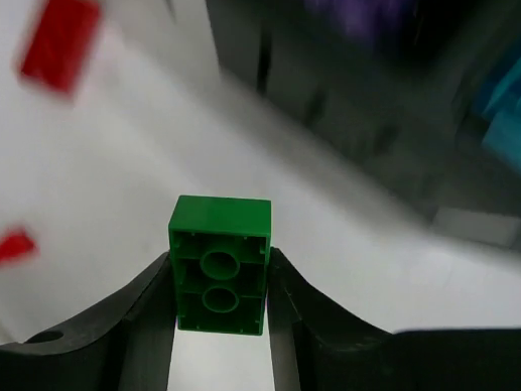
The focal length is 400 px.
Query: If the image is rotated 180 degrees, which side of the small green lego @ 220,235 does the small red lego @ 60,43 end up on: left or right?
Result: right
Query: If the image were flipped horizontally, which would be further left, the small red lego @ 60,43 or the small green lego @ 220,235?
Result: the small green lego
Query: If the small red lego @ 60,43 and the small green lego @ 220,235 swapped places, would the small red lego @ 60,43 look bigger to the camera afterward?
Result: yes
